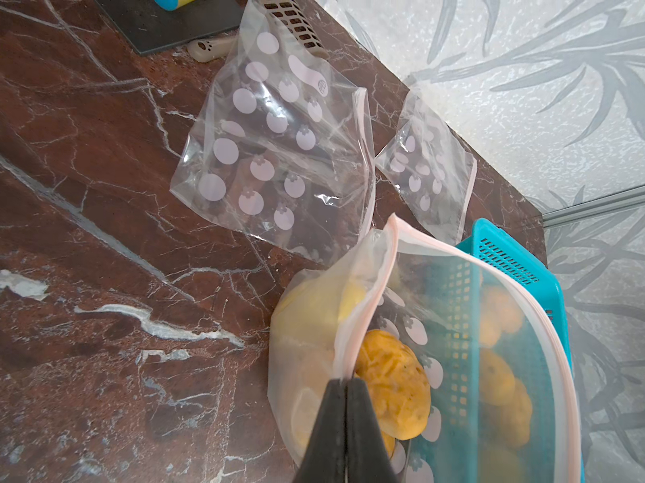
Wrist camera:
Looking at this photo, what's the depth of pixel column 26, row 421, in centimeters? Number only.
19.3
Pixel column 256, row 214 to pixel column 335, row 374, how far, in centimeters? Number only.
22.4
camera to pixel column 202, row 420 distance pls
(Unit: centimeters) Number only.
23.7
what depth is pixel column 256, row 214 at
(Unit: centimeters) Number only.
29.3
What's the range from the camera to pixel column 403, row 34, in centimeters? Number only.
45.9
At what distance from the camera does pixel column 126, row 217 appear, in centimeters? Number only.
24.3
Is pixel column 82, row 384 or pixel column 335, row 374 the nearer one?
pixel column 335, row 374
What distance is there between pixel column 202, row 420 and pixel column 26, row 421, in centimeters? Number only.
10.6
